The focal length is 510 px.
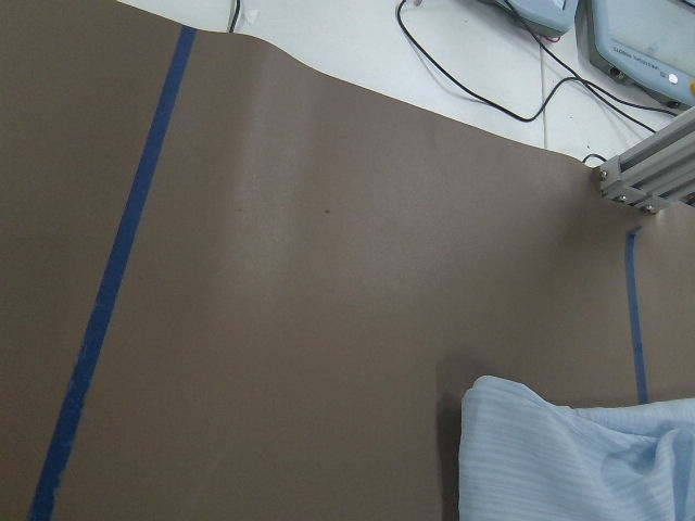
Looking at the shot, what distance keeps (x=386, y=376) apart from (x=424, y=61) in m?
0.406

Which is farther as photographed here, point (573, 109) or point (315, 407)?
point (573, 109)

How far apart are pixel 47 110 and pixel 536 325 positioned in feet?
1.200

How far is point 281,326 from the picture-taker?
315 millimetres

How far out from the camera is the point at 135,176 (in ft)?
1.028

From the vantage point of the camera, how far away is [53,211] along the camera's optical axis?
0.952ft

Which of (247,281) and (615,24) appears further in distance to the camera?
(615,24)

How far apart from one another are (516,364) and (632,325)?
12.8 centimetres

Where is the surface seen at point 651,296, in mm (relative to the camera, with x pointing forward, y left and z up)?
(440, -264, -29)

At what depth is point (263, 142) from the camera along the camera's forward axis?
0.353 metres

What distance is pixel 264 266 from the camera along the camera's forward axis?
0.324m

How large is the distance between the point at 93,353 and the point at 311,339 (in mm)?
123

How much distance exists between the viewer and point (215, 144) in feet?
1.113

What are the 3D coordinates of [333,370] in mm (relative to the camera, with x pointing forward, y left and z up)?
(318, 9, -68)

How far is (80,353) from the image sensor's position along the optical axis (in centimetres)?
27.2

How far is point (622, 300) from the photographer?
1.399ft

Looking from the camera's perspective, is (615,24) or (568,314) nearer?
(568,314)

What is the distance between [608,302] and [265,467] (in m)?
0.307

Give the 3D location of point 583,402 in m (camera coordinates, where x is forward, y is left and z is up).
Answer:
(0.382, -0.178, -0.105)

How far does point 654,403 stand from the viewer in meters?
0.396

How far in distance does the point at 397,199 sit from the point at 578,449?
218 mm

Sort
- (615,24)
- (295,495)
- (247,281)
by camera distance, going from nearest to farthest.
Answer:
(295,495)
(247,281)
(615,24)

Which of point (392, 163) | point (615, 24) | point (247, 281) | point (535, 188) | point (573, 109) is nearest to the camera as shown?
point (247, 281)
